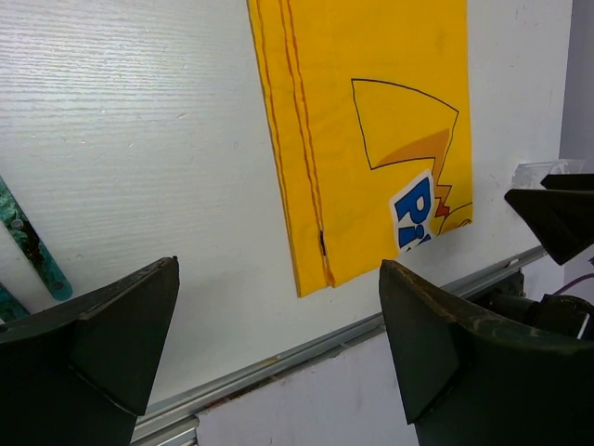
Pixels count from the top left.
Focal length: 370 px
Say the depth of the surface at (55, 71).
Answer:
22.7 centimetres from the camera.
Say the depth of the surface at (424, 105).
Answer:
42.4 centimetres from the camera.
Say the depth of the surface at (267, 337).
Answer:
34.9 centimetres from the camera.
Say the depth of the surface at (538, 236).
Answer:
32.5 centimetres from the camera.
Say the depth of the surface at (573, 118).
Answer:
66.3 centimetres from the camera.
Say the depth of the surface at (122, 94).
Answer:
25.0 centimetres from the camera.
